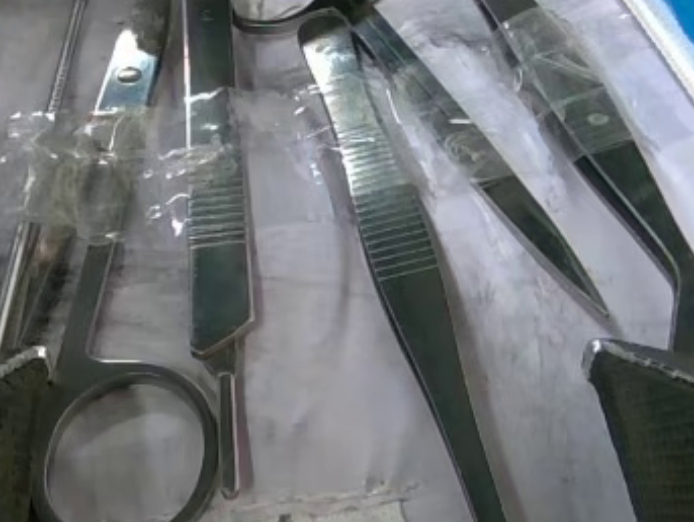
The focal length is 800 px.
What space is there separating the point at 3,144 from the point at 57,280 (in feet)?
0.11

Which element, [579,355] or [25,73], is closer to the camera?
[579,355]

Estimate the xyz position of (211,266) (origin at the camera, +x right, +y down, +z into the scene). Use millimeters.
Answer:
(-20, 1, 113)

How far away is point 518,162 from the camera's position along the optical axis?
130 millimetres

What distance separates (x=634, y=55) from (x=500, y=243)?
53 mm

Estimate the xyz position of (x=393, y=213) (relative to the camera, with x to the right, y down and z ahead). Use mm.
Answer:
(7, -7, 122)

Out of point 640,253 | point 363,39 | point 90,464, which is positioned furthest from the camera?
point 363,39

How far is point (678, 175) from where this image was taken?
128 millimetres

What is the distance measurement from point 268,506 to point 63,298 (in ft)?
0.14

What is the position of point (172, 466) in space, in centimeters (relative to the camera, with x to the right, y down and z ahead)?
(-2.1, 2.5, 9.4)

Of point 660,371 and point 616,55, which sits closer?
point 660,371

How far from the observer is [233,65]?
0.15m

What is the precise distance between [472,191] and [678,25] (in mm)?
59

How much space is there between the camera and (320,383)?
103mm

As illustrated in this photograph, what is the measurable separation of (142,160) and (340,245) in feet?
0.12

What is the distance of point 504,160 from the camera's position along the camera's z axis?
0.13 m

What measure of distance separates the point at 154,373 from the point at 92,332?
0.040 ft

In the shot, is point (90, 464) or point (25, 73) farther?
point (25, 73)

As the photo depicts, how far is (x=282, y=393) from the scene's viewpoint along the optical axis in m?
0.10

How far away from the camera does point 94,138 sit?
0.13 meters

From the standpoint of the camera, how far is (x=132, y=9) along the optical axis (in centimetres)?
16.0

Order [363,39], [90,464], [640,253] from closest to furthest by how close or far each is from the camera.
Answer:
[90,464] < [640,253] < [363,39]

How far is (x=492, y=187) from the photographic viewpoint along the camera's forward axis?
0.414 feet
